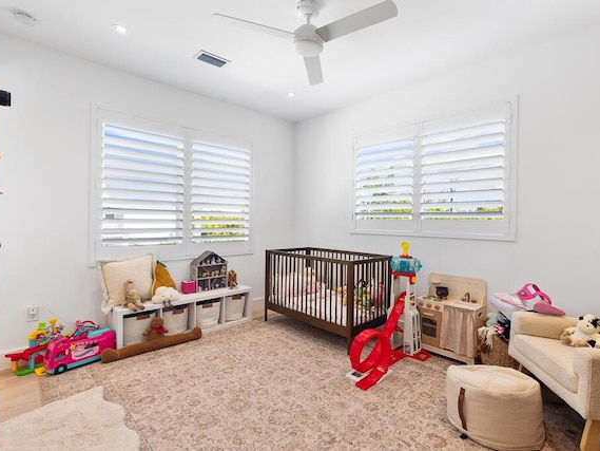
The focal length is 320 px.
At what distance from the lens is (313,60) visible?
2.37m

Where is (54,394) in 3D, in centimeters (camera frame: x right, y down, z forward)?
(-174, 120, 234)

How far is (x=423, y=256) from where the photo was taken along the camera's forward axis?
3320mm

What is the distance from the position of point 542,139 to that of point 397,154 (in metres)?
1.34

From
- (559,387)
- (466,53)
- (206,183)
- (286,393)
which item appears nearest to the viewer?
(559,387)

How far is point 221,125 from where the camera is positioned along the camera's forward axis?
4109 mm

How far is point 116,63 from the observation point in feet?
10.4

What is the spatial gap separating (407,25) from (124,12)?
2078 millimetres

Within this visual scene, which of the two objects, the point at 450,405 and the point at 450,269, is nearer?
the point at 450,405

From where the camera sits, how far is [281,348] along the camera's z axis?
123 inches

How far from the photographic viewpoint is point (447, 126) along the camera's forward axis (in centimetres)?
312

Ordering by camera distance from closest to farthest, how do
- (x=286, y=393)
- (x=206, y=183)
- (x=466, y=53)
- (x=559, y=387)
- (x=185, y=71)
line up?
(x=559, y=387)
(x=286, y=393)
(x=466, y=53)
(x=185, y=71)
(x=206, y=183)

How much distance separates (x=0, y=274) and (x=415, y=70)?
160 inches

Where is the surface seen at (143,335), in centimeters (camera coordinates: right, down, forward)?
(-149, 105, 314)

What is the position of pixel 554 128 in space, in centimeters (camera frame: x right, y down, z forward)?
(206, -78, 251)

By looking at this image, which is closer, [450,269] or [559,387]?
[559,387]

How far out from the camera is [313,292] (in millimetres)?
3481

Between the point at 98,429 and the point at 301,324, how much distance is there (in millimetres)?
2227

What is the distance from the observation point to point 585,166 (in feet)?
7.77

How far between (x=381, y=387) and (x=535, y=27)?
2957mm

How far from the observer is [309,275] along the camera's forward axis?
3483 mm

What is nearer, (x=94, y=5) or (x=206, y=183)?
(x=94, y=5)

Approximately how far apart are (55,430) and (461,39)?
3898 millimetres
